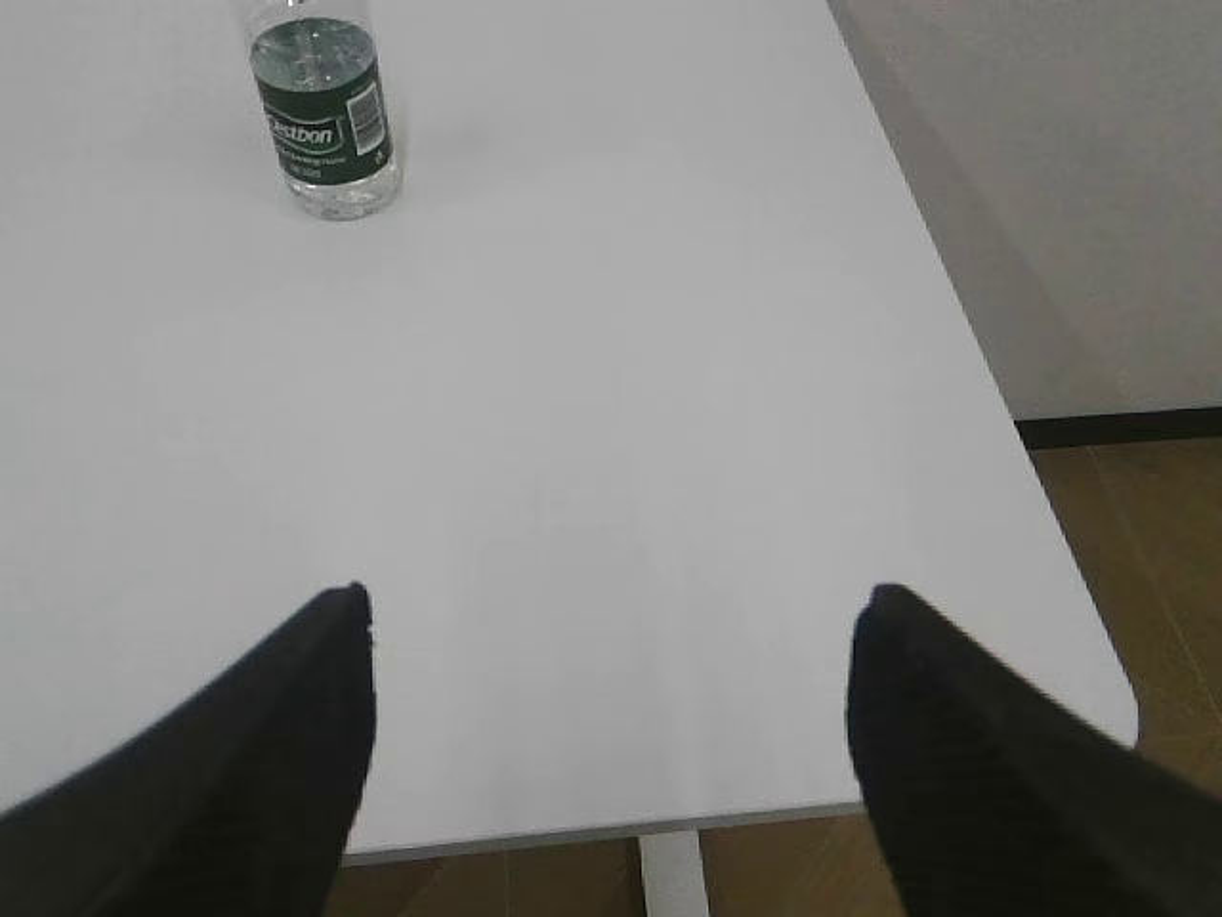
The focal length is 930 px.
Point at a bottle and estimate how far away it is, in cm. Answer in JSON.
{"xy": [312, 52], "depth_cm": 41.5}
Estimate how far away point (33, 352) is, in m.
0.432
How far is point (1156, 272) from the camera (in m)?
1.035
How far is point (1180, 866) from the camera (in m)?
0.062
